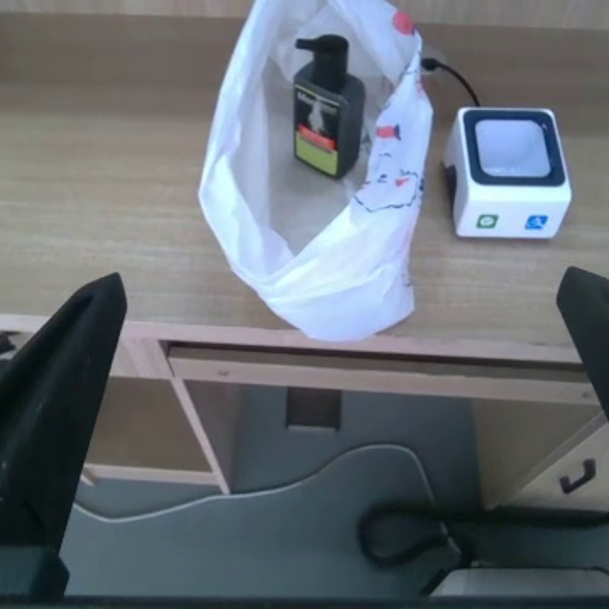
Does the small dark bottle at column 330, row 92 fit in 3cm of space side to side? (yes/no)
No
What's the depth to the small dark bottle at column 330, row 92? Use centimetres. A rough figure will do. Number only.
50
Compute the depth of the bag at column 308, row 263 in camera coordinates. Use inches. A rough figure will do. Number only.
15
